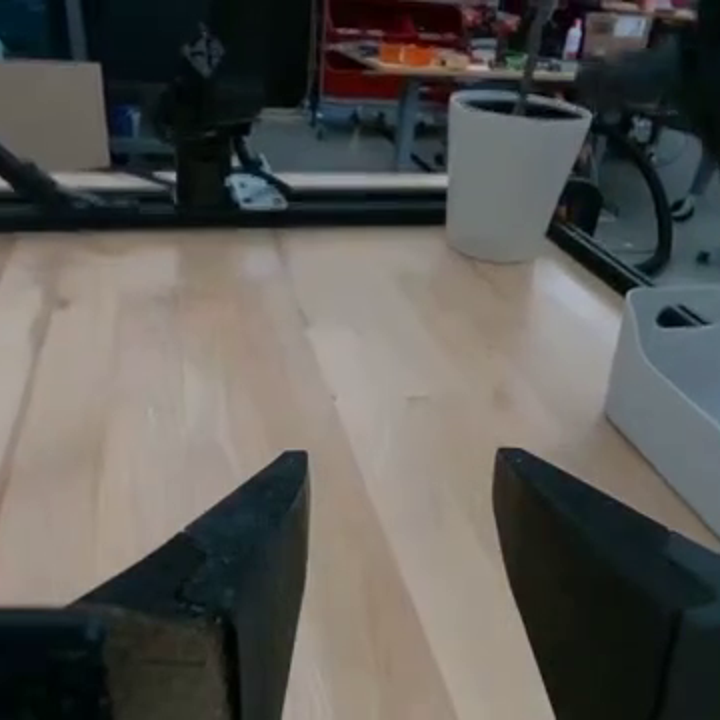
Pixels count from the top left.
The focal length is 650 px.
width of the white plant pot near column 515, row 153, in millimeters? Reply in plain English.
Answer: The physical width of the white plant pot near column 515, row 153 comes out to 107 mm.
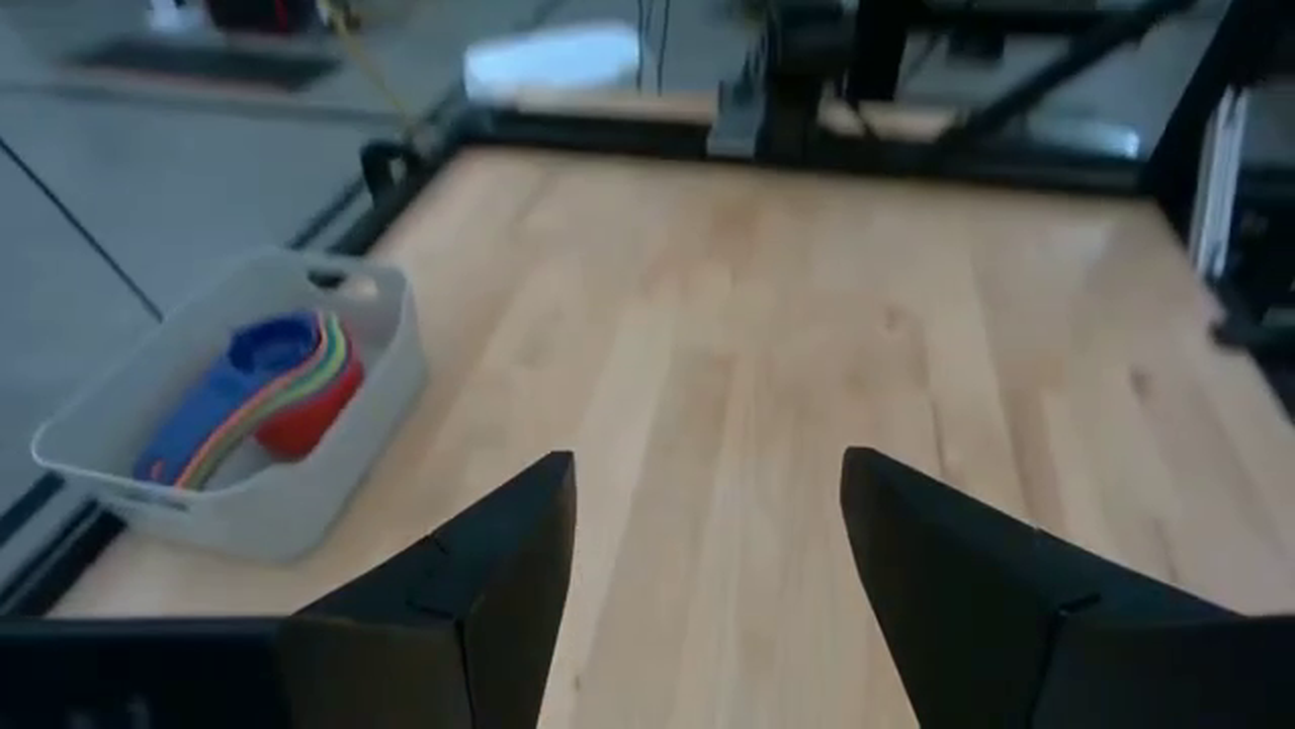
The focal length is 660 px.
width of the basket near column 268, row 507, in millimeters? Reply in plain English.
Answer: The physical width of the basket near column 268, row 507 comes out to 155 mm.
